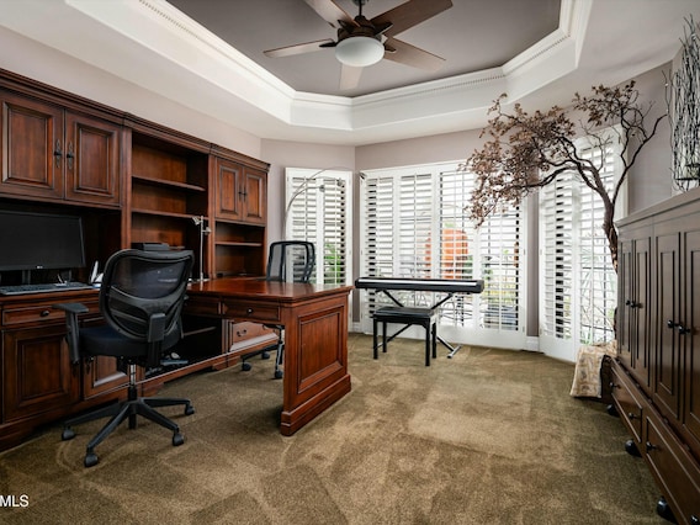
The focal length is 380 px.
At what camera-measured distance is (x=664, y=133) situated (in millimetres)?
3237

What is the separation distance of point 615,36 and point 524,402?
9.12 ft

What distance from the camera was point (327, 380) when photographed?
9.17ft

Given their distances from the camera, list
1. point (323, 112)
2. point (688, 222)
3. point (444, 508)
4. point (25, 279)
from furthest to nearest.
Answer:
point (323, 112) → point (25, 279) → point (444, 508) → point (688, 222)

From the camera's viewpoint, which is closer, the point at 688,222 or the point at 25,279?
the point at 688,222

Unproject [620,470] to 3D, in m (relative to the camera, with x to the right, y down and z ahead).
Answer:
(1.39, 1.07, 2.04)

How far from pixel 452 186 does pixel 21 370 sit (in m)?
4.57

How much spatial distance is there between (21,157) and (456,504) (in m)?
3.17

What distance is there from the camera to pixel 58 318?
2.38 metres

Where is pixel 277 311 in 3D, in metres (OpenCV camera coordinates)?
(-0.46, 0.31, 2.41)

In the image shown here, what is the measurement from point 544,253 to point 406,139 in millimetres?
2300

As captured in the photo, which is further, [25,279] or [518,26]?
[518,26]

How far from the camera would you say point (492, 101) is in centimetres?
421

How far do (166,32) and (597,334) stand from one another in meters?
4.73

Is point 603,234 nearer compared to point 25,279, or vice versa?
point 25,279

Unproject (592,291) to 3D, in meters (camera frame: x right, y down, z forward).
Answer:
(2.36, 0.28, 3.85)

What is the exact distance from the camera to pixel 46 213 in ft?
8.98

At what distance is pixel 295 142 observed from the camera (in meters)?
5.43

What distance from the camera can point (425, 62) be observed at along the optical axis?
3.12 m

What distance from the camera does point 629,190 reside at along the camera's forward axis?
142 inches

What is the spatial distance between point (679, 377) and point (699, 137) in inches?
50.9

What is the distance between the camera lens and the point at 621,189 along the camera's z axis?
3.66m

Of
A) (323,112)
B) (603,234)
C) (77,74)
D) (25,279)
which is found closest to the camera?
(25,279)
